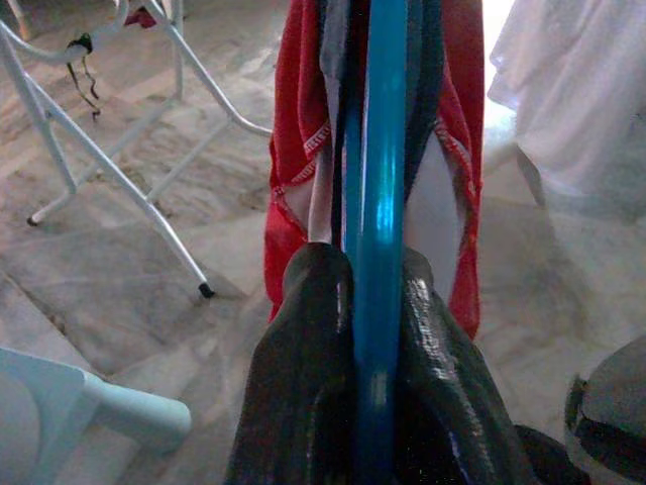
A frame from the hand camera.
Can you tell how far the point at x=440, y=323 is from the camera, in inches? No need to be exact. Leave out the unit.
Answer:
3
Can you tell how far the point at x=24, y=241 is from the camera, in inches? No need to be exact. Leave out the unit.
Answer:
41
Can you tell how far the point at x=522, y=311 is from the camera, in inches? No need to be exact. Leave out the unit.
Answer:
32
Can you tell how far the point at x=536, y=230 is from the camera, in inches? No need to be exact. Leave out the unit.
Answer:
36
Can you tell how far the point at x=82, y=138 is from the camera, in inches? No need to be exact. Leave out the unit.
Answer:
32
